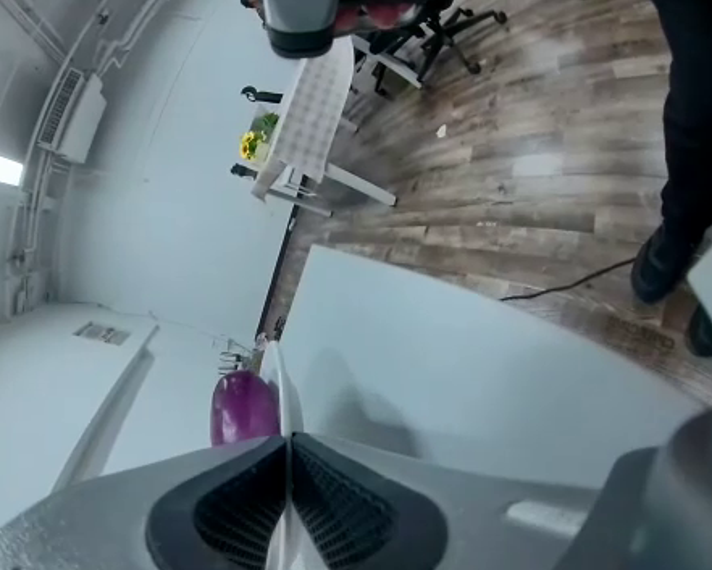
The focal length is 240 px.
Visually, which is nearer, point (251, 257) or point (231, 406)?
point (231, 406)

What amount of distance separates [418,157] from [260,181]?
3.410 feet

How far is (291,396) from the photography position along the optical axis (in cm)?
12.0

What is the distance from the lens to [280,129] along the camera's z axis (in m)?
1.070

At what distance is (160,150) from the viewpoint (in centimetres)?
224.9

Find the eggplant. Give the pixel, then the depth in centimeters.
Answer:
(244, 407), 11.6 centimeters

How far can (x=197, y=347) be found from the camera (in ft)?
8.170

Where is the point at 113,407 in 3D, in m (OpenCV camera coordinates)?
(-1.745, 0.896, 1.089)

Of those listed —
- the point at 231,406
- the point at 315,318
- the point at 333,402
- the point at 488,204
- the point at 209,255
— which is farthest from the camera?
the point at 209,255

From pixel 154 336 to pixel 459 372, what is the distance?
330.5 cm

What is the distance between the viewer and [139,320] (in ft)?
7.664

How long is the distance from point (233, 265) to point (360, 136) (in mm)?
2147

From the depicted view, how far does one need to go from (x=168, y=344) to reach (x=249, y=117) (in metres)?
3.133

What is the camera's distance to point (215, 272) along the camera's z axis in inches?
111.30

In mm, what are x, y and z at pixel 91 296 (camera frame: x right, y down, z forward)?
(-3351, 43, 1989)

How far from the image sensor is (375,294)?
0.168 meters

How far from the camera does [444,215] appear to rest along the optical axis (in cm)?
116.2

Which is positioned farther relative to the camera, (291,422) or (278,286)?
(278,286)
